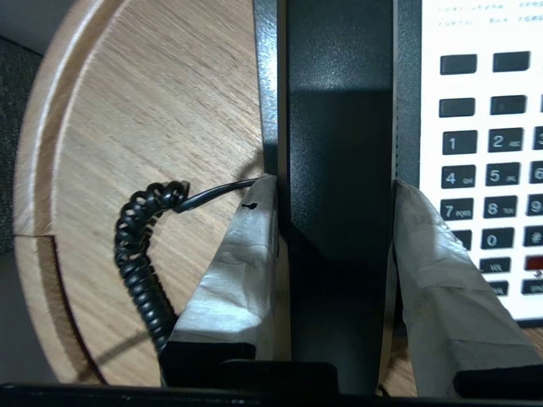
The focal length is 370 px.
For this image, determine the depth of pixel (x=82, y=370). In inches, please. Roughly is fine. 9 in
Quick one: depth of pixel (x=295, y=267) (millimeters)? 136 mm
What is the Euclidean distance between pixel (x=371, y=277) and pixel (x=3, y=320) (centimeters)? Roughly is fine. 48 cm
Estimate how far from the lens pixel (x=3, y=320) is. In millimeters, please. 451 mm
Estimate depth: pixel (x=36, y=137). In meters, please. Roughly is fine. 0.22 m
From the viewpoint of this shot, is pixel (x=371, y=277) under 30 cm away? yes
